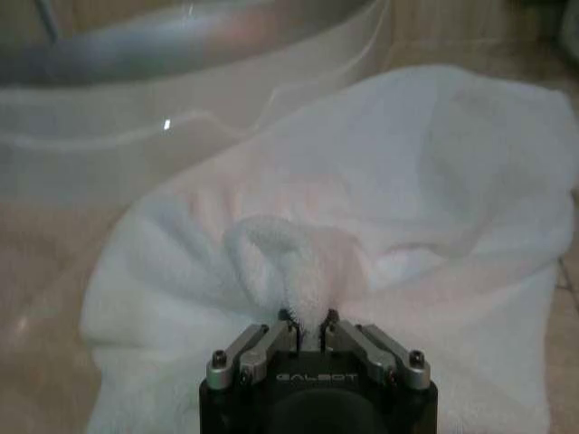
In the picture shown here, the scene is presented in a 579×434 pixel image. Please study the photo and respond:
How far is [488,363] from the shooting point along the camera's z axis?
24.9cm

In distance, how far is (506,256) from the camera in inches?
11.88

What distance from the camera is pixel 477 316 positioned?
0.892 feet

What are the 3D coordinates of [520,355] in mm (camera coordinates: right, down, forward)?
(200, 89, 254)

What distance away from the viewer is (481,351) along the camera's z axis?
25.4 cm

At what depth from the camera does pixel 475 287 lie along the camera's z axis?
28.4 centimetres

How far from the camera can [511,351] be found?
257 mm

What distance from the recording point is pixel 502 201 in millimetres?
327

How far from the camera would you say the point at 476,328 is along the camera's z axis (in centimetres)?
26.5

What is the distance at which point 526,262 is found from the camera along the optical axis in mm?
292
